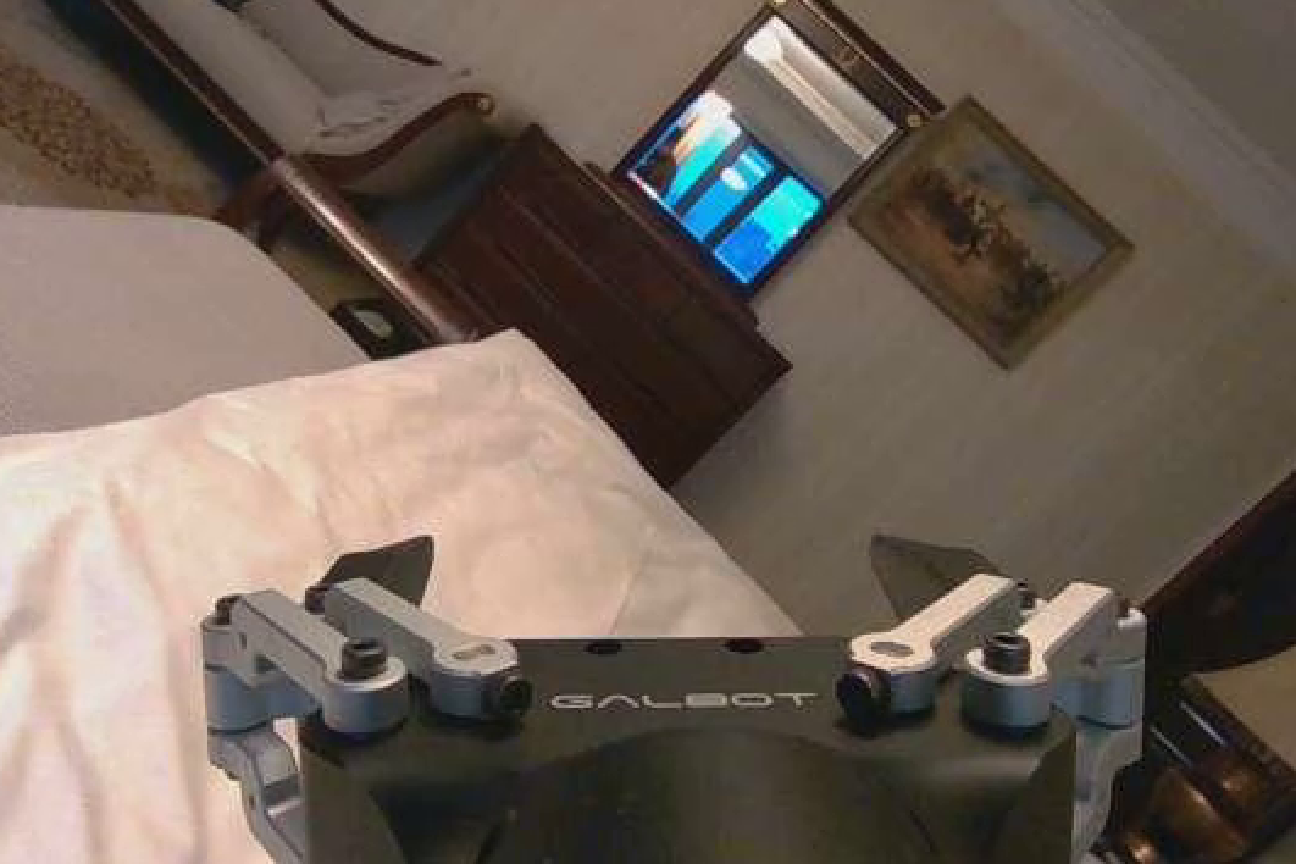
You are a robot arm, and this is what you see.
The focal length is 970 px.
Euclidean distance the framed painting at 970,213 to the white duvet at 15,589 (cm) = 339.0
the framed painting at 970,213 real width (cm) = 83.4
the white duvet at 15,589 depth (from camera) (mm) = 502
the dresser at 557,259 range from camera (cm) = 313.1
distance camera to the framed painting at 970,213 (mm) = 3426
